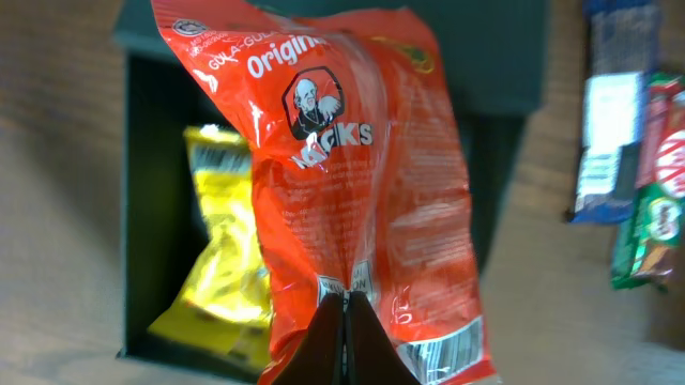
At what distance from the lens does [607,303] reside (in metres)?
0.254

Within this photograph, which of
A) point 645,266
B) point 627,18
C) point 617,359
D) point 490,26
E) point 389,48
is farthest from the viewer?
point 617,359

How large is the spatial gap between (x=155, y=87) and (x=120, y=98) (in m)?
0.089

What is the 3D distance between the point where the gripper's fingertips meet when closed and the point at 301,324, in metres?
0.014

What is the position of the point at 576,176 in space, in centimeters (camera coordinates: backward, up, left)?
(-23.5, 1.0, -16.2)

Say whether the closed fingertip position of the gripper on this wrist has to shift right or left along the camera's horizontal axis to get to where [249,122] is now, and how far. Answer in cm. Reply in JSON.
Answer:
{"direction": "left", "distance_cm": 2.3}

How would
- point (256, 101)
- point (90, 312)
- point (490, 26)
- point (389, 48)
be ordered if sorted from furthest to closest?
1. point (90, 312)
2. point (490, 26)
3. point (389, 48)
4. point (256, 101)

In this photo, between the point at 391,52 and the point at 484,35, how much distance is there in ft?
0.200

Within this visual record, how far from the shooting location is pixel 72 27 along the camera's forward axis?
0.798 feet

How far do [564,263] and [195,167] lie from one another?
266 millimetres

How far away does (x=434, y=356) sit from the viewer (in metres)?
0.132

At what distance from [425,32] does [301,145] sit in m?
0.098

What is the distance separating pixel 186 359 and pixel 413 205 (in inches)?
6.98

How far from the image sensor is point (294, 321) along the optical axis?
0.343 feet

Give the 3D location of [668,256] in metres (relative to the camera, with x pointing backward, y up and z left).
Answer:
(-0.222, -0.042, -0.212)

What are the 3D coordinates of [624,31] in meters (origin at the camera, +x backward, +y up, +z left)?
(-0.197, 0.091, -0.163)

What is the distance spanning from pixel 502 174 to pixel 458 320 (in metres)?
0.084

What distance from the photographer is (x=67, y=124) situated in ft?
0.854

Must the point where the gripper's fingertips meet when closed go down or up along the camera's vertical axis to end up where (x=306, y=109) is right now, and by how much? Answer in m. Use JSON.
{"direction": "up", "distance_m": 0.055}

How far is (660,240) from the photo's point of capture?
0.717 feet

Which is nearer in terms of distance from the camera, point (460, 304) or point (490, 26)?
point (460, 304)

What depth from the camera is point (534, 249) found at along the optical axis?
24.9 centimetres

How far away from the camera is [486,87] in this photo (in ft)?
0.505

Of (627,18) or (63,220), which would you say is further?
(63,220)

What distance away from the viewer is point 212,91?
0.090m

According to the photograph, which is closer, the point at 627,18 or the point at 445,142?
the point at 445,142

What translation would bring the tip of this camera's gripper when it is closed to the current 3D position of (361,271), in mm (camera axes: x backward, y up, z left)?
(-8, 11, -7)
